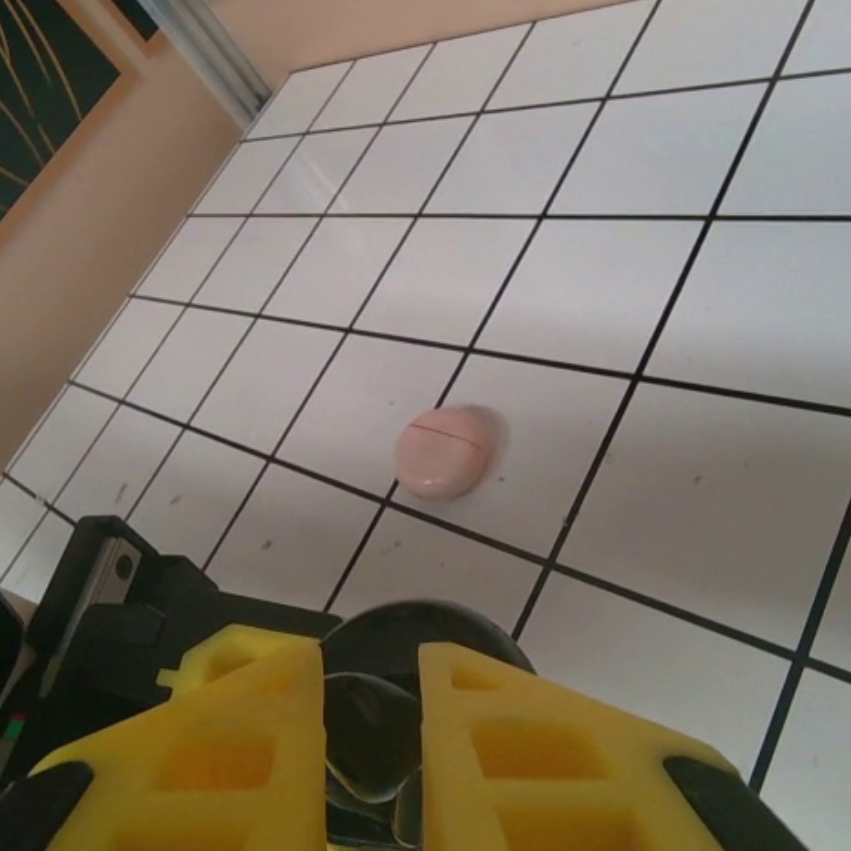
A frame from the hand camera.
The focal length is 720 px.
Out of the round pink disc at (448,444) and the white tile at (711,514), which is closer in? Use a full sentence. In the comparison between the round pink disc at (448,444) and the white tile at (711,514), the closer to the camera is the white tile.
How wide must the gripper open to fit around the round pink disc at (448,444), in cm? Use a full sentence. Measured across, the round pink disc at (448,444) comes to 4.9 centimeters.
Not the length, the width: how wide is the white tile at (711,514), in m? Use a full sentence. From the image, the width of the white tile at (711,514) is estimated at 0.092 meters.
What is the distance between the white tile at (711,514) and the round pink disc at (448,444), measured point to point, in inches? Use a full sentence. The segment joining the white tile at (711,514) and the round pink disc at (448,444) has a length of 4.8 inches.
